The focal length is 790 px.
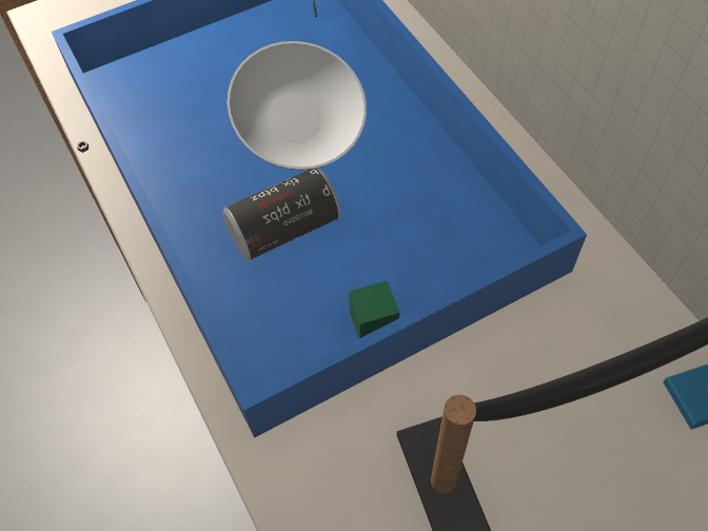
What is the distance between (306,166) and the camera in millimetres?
901

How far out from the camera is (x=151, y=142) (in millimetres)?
1020

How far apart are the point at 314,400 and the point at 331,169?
0.31m

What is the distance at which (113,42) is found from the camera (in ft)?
3.53

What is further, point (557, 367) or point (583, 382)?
point (557, 367)

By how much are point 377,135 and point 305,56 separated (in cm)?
13.8

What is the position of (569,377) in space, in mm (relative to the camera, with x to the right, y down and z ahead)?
(172, 90, 636)

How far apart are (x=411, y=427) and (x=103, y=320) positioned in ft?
4.27

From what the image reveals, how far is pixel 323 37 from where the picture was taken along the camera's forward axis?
1114 millimetres

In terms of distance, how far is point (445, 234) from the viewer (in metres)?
0.93

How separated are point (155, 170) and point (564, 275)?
1.684 ft

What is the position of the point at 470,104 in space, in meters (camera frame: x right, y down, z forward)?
(0.138, -0.190, 0.943)

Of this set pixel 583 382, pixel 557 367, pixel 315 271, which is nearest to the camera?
pixel 583 382

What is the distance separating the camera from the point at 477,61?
145.0cm

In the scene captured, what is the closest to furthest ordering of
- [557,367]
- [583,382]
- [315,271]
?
1. [583,382]
2. [557,367]
3. [315,271]

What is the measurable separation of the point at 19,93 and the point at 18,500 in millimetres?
1226

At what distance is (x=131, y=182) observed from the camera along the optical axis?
89.4 centimetres

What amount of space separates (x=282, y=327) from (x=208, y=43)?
18.38 inches

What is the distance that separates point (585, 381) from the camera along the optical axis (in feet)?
2.09

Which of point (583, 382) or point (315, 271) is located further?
point (315, 271)

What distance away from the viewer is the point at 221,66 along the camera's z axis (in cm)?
108.9

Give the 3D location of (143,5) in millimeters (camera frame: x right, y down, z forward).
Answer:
(-280, -347, 1057)
